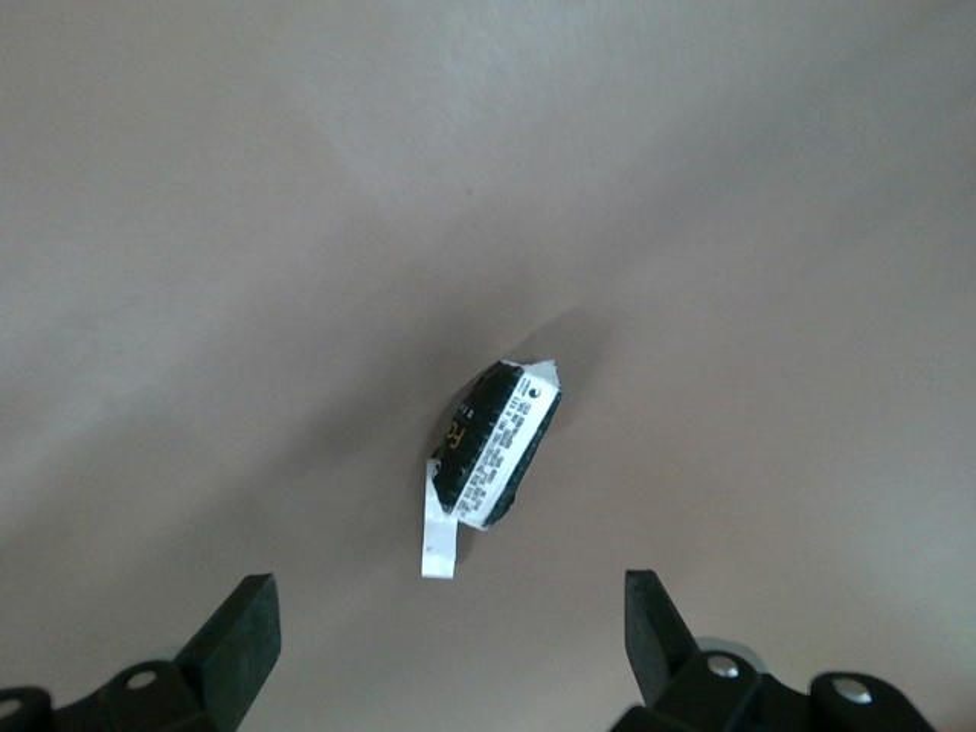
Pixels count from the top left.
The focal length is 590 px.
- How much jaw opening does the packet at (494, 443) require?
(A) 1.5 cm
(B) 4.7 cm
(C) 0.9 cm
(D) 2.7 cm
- (B) 4.7 cm
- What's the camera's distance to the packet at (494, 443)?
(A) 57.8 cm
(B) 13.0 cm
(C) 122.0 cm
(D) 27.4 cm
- (D) 27.4 cm
